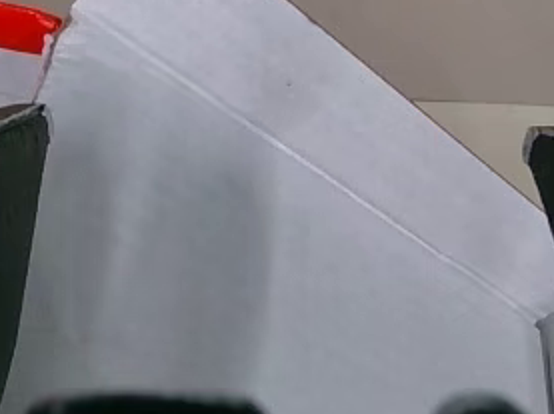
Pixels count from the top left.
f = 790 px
**Question:** farther from camera: the surface at 323,121 or the surface at 149,13?
**Answer:** surface at 323,121

**Question:** In this picture, how far from the camera is the surface at 531,339? Use centimetres. Just the number.
**Answer:** 18

**Question:** Determine whether the surface at 549,149 is positioned farther from the camera than the surface at 205,3. (Y/N)
**Answer:** N.

**Question:** Work out how far the surface at 283,65 is from the camera's viewpoint. Use centimetres. Just the number.
**Answer:** 14

**Question:** How far away does the surface at 431,157 sit from the point where this was shot? Use centimetres. Just the number.
**Answer:** 16

